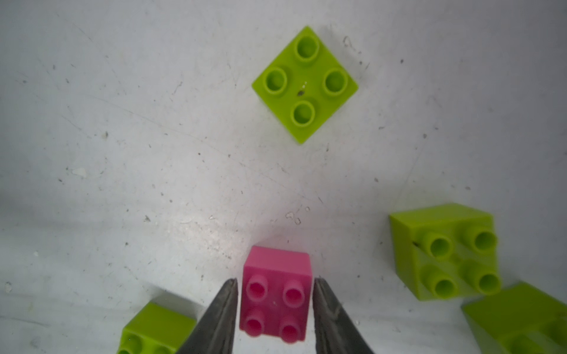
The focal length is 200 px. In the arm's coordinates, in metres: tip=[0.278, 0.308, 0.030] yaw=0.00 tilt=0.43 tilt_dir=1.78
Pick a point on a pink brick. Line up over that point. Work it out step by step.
Pink brick: at (276, 294)
Where the gripper would land: (278, 289)
Error right in the picture ≈ 0.000 m
Error up in the picture ≈ 0.002 m
Picture right, in the arm's axes = (cos(yaw), sin(yaw)) = (cos(0.00), sin(0.00)) = (1.000, 0.000)
Picture up, in the arm's axes = (-sin(yaw), cos(yaw)) = (0.000, 1.000)
Move = error right × picture right + error up × picture up = 0.000 × (1.000, 0.000) + 0.002 × (0.000, 1.000) = (0.000, 0.002) m
New position = tip + move = (0.278, 0.308) + (0.000, 0.002) = (0.278, 0.310) m
Length of the move = √(0.000² + 0.002²) = 0.002 m
Lined up before moving (within 0.02 m)? 0.002 < 0.02, so yes
